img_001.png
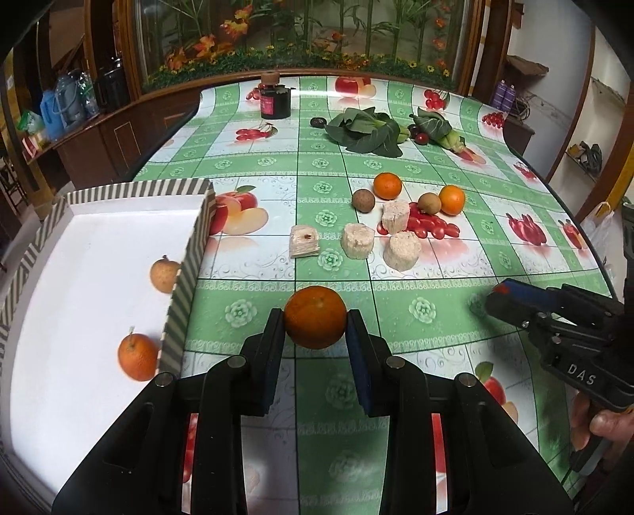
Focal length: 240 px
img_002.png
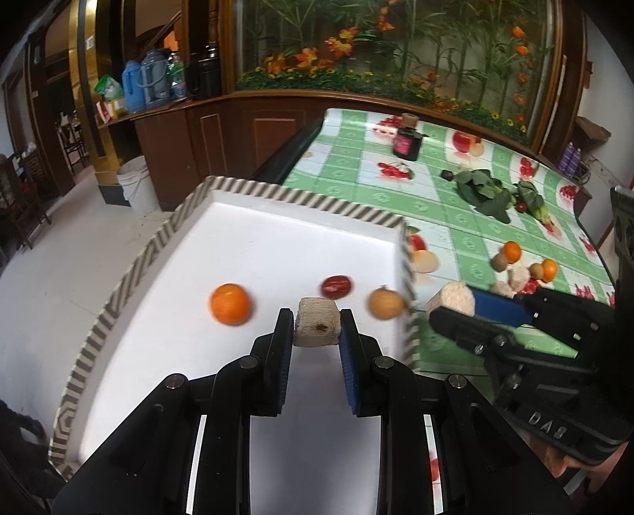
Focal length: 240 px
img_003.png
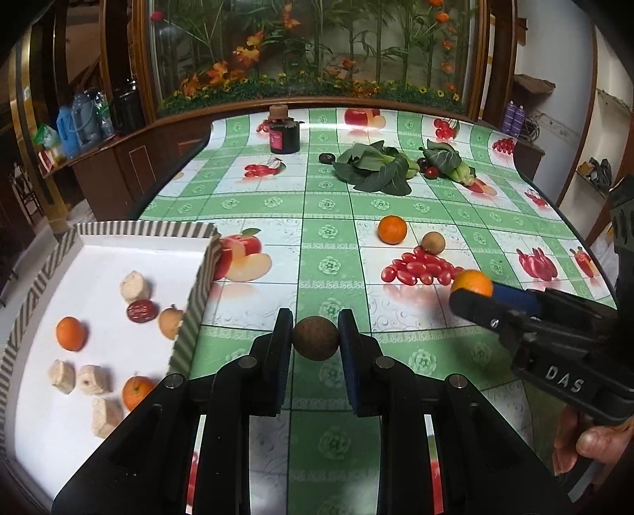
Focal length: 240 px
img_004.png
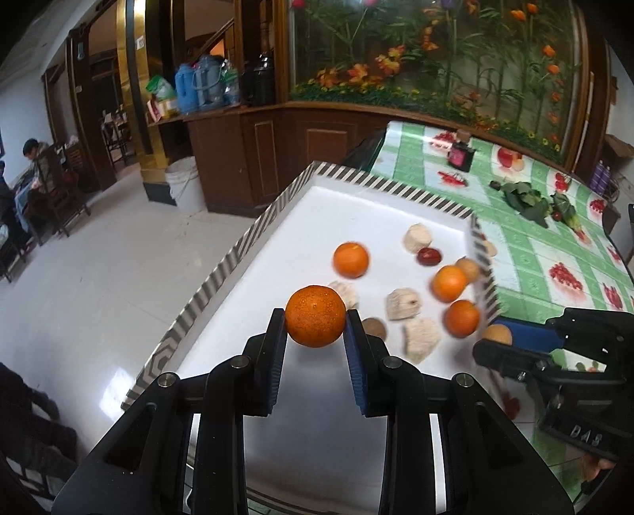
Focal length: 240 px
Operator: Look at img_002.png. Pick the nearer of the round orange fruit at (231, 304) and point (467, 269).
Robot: round orange fruit at (231, 304)
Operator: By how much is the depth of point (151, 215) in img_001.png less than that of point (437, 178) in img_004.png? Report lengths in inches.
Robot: 7.7
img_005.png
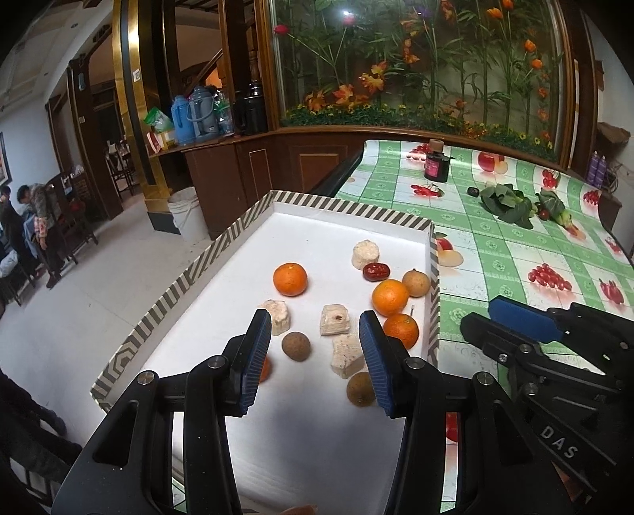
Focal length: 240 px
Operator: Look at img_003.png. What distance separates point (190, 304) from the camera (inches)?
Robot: 6.2
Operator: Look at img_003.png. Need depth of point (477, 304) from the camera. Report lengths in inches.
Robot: 4.8
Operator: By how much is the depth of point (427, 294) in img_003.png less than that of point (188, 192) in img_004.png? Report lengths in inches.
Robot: 52.6
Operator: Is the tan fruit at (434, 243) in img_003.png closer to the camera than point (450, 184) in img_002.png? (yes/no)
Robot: yes
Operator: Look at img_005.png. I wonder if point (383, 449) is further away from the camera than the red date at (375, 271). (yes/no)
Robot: no
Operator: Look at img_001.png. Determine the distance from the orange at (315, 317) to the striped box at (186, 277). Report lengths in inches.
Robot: 3.9
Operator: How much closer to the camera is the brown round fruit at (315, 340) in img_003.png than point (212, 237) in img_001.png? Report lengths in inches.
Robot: 3.9
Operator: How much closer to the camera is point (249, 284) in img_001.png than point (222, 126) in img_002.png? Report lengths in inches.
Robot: 37.5
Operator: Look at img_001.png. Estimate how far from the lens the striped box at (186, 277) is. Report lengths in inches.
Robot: 6.0
